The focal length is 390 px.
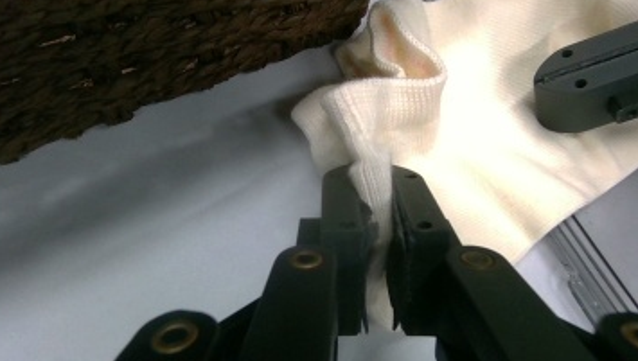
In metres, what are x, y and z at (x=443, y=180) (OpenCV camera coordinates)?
(0.033, 0.000, 0.103)

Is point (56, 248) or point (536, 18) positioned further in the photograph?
point (536, 18)

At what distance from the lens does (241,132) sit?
0.117m

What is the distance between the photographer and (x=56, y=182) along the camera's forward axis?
0.332 ft

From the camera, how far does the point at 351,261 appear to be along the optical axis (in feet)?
0.235

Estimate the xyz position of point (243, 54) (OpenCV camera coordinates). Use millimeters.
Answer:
(-21, -35, 110)

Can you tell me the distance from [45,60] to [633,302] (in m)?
0.176

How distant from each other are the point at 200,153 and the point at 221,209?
18 mm

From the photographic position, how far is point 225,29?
0.098 metres

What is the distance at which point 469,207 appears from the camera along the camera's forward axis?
101 mm

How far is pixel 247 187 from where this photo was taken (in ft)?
0.365

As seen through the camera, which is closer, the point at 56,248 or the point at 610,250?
the point at 56,248

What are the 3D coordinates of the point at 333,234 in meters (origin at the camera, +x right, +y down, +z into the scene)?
(0.003, 0.010, 0.071)

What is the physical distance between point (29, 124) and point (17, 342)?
0.049 metres

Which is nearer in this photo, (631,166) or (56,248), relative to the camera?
(56,248)

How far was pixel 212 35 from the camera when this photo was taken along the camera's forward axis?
0.097 meters

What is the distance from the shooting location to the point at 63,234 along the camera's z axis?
9.8 cm

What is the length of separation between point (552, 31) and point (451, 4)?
36mm

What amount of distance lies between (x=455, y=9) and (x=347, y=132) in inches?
2.47

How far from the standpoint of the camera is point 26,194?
0.099 meters
